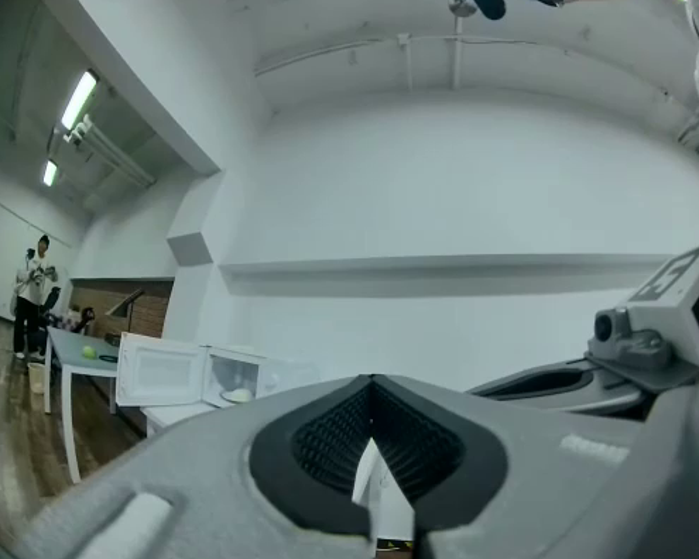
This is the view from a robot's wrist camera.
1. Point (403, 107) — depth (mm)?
Close to 1333 millimetres.
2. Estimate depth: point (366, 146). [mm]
It's roughly 1258 millimetres from the lens.
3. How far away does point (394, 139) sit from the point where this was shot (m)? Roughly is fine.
It's 1.22 metres away.
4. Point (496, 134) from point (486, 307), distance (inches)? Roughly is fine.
About 45 inches apart.
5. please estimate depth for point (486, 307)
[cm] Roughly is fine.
90 centimetres, roughly.
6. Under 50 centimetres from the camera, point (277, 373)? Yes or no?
No
